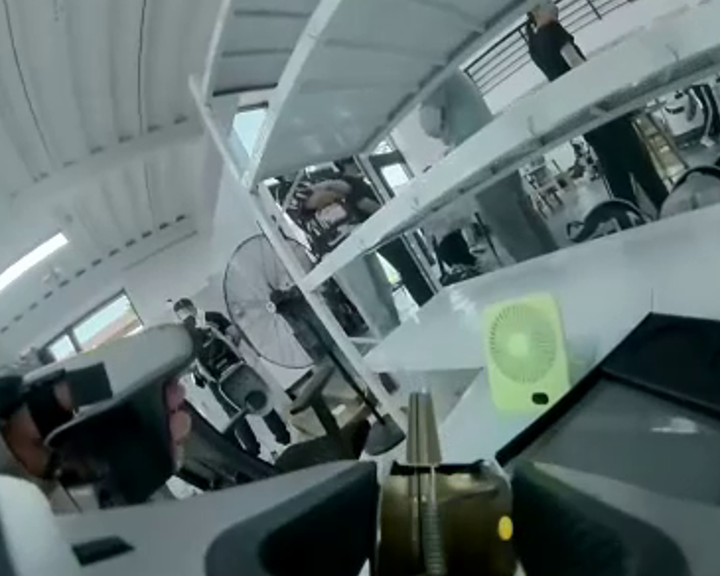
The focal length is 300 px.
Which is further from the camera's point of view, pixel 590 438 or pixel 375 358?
pixel 375 358

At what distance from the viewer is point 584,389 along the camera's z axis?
0.757 ft

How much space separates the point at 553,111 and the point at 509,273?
2.710ft

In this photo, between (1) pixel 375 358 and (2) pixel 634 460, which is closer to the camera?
(2) pixel 634 460

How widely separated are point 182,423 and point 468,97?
1.68 metres

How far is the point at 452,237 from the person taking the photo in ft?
8.38

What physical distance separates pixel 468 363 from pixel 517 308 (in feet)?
1.13

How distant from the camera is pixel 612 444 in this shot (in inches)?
6.42

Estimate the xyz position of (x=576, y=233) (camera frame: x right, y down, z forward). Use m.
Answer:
(0.787, -0.223, 0.909)

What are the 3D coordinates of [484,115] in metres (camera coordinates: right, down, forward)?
(0.585, -0.905, 1.334)

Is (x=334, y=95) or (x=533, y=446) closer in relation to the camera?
(x=533, y=446)

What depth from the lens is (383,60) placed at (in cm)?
77.6

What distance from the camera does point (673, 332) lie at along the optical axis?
19.1 cm

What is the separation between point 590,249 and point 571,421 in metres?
0.79

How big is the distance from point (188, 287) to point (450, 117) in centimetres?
371.5

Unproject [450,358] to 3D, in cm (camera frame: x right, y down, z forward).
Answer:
(23.5, 18.5, 74.4)

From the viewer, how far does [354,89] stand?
0.86 metres

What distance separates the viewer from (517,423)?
35.2 centimetres

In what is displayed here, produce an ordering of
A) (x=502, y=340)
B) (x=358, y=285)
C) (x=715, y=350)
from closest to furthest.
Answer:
(x=715, y=350) → (x=502, y=340) → (x=358, y=285)

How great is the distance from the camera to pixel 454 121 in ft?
4.46

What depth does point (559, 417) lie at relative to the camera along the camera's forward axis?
22.8cm

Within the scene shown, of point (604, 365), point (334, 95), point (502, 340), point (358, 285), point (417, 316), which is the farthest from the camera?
point (358, 285)

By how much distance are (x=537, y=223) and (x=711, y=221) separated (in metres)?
1.00
